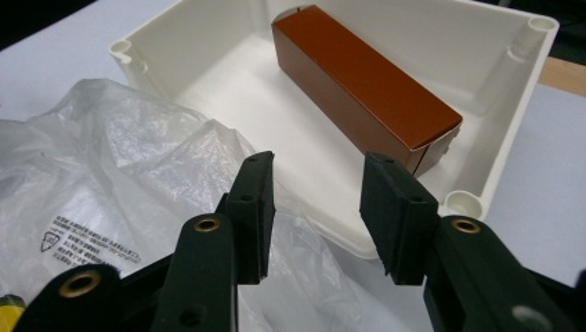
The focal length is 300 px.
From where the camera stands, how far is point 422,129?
0.667 ft

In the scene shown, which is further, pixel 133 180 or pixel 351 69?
pixel 351 69

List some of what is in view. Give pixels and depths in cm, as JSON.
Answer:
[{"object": "carton", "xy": [360, 83], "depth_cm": 23.2}, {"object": "bag", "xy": [118, 166], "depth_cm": 18.6}, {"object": "box", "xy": [507, 148], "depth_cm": 15.8}]

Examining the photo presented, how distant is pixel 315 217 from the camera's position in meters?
0.232

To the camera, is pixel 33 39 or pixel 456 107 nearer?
pixel 456 107

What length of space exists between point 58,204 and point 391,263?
279 millimetres

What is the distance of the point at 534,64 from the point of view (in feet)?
0.644

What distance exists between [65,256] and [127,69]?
6.03 inches

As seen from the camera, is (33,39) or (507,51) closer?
(507,51)

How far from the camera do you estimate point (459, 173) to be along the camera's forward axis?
239 millimetres

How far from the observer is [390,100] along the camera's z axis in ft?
0.722

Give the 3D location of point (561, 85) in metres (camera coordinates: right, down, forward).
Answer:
(0.272, -0.081, 0.301)

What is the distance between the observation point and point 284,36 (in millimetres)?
279

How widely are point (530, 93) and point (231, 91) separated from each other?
25.3cm

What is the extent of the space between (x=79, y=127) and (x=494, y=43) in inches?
13.14

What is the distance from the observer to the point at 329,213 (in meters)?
0.233

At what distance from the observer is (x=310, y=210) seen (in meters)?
0.236

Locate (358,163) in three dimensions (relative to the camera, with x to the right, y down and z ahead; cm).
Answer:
(5.6, -0.2, 25.6)
